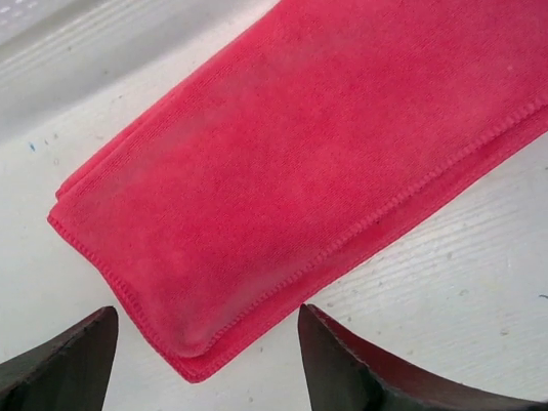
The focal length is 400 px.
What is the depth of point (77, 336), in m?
0.11
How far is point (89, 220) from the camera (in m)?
0.24
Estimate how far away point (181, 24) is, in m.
0.24
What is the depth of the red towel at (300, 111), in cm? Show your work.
True span ≈ 14.6 cm
Endpoints: (243, 33), (394, 239)
Span in pixels = √((394 - 243)² + (239 - 33)²) = 255 px
Distance = focal length × true span / span in pixels = 400 × 14.6 / 255 = 22.9 cm
